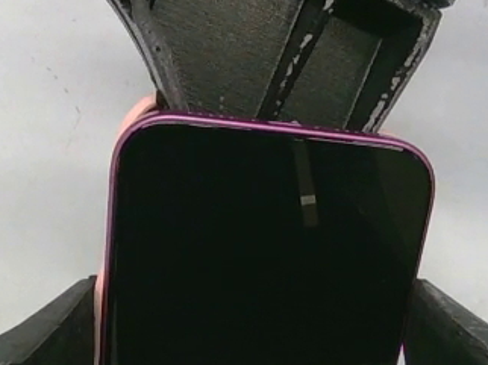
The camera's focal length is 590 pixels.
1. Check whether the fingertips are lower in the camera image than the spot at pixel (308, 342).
No.
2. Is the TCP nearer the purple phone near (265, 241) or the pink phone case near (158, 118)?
The closer one is the purple phone.
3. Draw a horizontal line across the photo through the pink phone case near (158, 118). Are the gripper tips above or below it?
The gripper tips appear below the pink phone case near (158, 118) in the photo.
